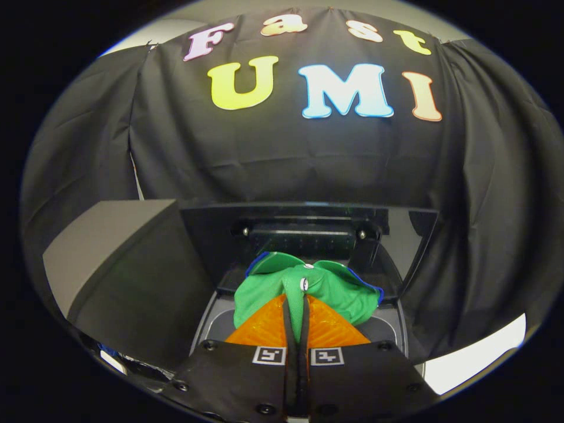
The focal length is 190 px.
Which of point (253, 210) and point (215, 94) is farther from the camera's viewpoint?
point (215, 94)

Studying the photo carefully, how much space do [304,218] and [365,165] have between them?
1.964 ft

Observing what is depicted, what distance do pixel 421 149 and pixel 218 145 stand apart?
0.880m

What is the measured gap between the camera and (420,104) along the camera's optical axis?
0.520m

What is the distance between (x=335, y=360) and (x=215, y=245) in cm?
26.8

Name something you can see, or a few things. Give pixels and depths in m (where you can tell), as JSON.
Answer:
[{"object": "grey slanted panel", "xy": [114, 264]}, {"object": "washing machine", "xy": [385, 325], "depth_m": 0.244}]

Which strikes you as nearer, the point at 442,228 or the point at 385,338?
the point at 385,338

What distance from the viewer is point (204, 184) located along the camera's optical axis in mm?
857

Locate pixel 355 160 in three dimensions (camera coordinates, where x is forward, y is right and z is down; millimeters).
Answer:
(695, 285, -234)

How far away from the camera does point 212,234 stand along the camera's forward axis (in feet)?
0.907

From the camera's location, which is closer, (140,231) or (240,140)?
(140,231)

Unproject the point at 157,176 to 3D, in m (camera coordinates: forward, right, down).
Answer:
(0.804, -0.627, -0.205)

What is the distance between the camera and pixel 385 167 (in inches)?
26.92

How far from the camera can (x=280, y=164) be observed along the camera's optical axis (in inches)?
30.09

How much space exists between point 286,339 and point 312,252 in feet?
0.555

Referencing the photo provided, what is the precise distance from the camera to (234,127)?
73.1 centimetres

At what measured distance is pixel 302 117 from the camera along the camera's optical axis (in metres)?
0.674

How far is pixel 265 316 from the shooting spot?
0.329 feet
